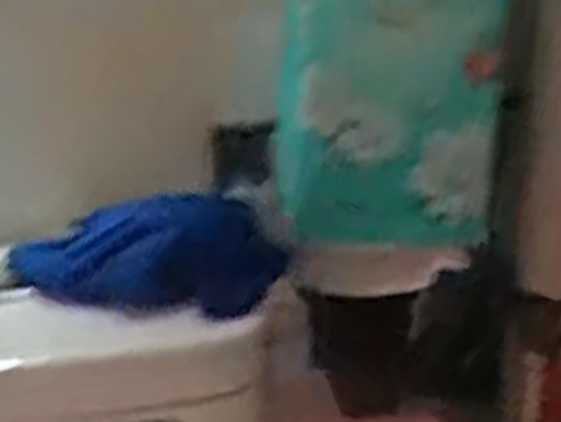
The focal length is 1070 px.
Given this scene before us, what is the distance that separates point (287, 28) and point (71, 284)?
0.755ft

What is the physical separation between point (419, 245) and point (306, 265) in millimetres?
82

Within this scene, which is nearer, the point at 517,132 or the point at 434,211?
the point at 434,211

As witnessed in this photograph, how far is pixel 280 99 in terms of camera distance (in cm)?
78.7

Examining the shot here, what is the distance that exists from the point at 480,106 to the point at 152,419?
14.04 inches

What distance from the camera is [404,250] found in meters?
0.745

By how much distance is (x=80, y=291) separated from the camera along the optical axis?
27.53 inches

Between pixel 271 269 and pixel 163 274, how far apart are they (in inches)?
2.85

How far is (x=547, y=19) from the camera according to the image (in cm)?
100.3

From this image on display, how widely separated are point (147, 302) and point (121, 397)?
0.065 m

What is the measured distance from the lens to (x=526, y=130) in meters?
0.857

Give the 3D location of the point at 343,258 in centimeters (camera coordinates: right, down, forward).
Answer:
(4.3, 3.3, 74.0)

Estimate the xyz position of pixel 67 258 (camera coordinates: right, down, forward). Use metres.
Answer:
(-0.142, 0.031, 0.705)

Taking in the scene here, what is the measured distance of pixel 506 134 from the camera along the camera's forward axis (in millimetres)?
870

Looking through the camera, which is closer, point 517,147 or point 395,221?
point 395,221

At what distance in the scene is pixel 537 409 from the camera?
0.858 metres

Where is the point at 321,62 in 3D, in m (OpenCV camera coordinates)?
(0.028, -0.104, 0.750)

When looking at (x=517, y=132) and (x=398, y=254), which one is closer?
(x=398, y=254)

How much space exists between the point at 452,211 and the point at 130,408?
0.256 metres

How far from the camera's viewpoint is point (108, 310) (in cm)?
69.4

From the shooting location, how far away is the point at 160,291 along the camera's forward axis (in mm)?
693
